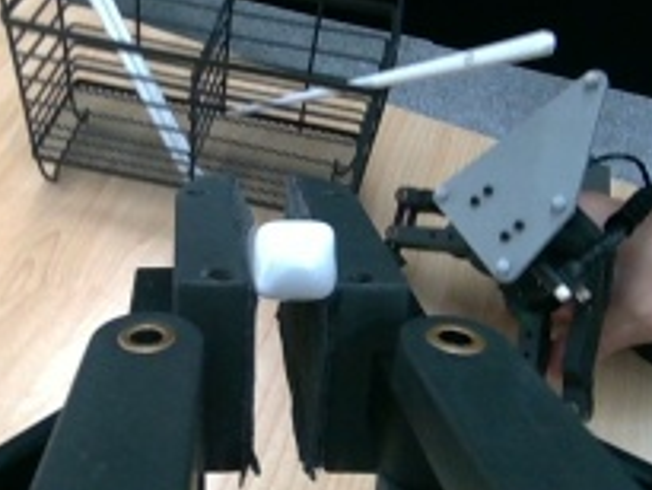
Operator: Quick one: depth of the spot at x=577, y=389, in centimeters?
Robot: Roughly 32.0cm.
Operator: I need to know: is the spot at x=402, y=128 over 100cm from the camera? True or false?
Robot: false
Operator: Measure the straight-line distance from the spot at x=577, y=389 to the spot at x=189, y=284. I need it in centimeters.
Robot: It comes to 27.6cm.
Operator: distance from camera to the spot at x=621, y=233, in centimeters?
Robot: Roughly 33.7cm.
